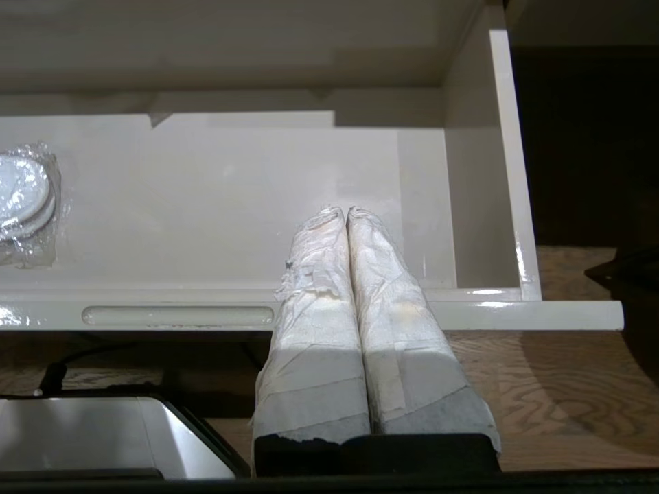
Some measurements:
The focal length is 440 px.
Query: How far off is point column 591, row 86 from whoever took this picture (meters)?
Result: Approximately 1.014 m.
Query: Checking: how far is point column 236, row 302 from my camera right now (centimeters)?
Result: Approximately 32.3 cm.
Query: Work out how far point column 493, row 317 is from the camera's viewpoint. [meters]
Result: Approximately 0.303 m.
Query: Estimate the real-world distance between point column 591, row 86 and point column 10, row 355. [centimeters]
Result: Approximately 134.7 cm.
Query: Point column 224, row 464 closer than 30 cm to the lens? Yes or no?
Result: No.
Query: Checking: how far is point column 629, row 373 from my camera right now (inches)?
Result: Approximately 33.7 in.
